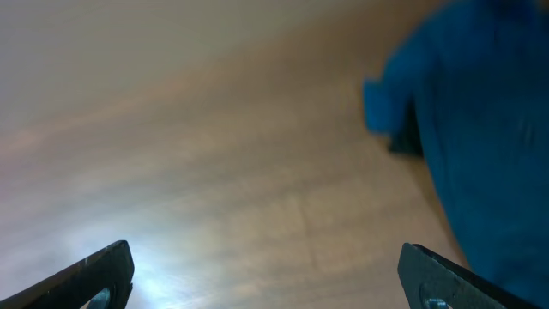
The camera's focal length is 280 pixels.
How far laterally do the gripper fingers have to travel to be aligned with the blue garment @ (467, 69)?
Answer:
right: 9.5 inches
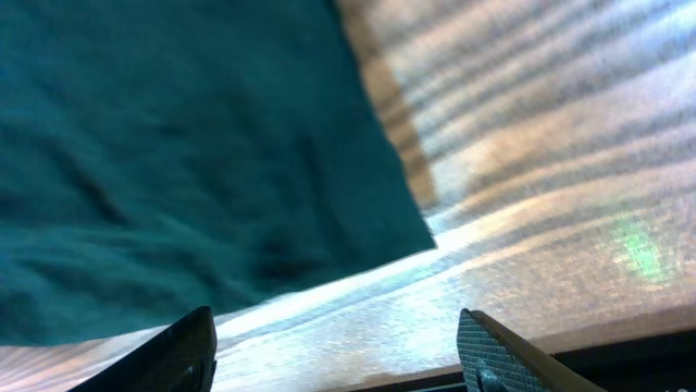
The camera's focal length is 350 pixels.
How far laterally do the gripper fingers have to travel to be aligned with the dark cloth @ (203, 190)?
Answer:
left: 1.6 inches
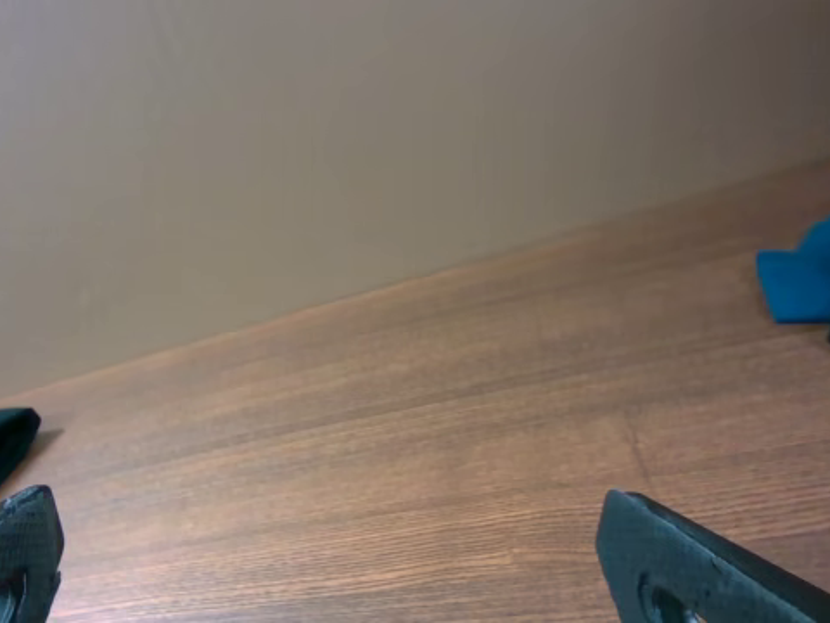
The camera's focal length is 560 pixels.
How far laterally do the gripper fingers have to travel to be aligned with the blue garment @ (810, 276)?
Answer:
right: 12.3 inches
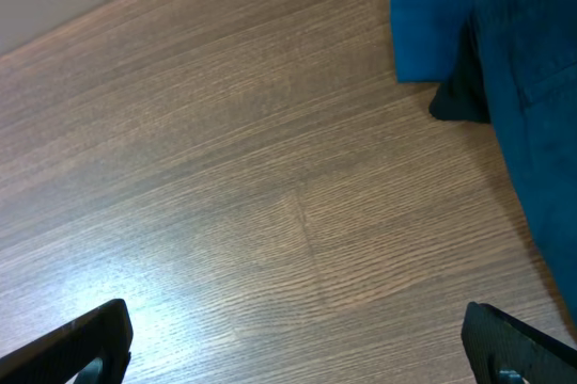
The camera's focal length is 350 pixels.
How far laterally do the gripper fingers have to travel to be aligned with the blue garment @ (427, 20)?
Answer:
right: 3.9 inches
